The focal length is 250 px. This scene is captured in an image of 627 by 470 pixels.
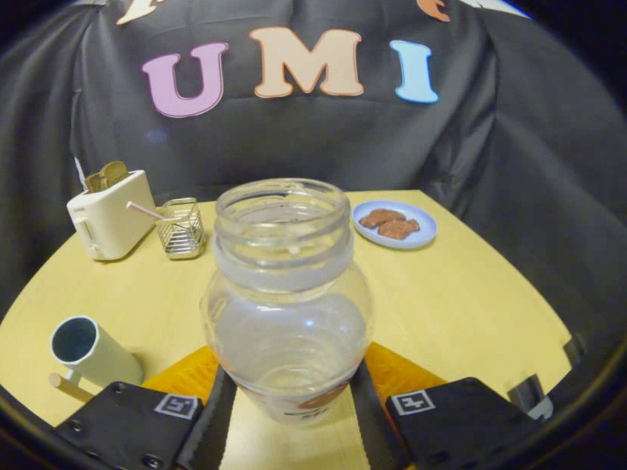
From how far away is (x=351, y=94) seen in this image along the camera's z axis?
2.190 ft

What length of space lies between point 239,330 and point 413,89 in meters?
0.92

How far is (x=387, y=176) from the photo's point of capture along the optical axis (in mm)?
824

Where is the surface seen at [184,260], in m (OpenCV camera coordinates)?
(-0.245, 0.054, 0.427)

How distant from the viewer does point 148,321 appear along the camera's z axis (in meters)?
0.29

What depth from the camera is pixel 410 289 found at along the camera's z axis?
372mm

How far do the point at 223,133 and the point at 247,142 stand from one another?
0.292 ft

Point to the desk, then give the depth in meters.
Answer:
[473, 300], 0.342 meters

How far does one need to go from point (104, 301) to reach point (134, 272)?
94 mm

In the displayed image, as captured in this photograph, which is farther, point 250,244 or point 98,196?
point 98,196

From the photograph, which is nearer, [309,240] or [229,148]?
[309,240]

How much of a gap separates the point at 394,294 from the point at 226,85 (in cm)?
78.5

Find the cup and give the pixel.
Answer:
[89, 353]

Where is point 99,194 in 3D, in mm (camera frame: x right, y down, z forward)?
(-429, -99, 357)

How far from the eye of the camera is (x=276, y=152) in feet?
2.49

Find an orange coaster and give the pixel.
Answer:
(404, 372)

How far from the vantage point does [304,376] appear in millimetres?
79

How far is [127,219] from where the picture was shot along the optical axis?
0.43 metres

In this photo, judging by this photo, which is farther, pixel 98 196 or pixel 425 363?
pixel 98 196

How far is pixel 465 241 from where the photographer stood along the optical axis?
502mm
